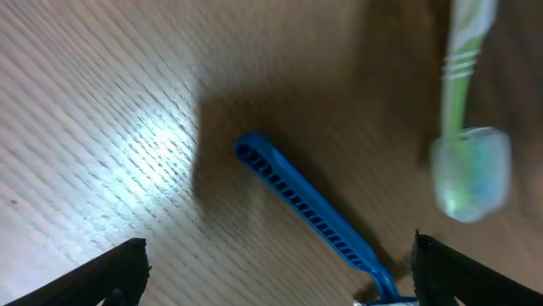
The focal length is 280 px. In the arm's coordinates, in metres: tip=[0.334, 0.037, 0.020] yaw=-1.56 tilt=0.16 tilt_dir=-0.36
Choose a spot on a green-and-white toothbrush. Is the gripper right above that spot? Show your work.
Green-and-white toothbrush: pixel (470, 154)
Going straight down, the gripper lands at: (267, 205)
Error right in the picture ≈ 0.082 m
Error up in the picture ≈ 0.028 m
Picture right, in the arm's axes = (cos(yaw), sin(yaw)) = (cos(-1.56), sin(-1.56)) = (0.011, -1.000)
Picture up, in the arm's axes = (-sin(yaw), cos(yaw)) = (1.000, 0.011)
Move = error right * picture right + error up * picture up = 0.082 * (0.011, -1.000) + 0.028 * (1.000, 0.011) = (0.029, -0.082) m
New position = tip + move = (0.334, 0.037) + (0.029, -0.082) = (0.363, -0.045) m
Length of the move = sqrt(0.029^2 + (-0.082)^2) = 0.087 m
Lined up (within 0.02 m)? 0.087 >= 0.02, so no
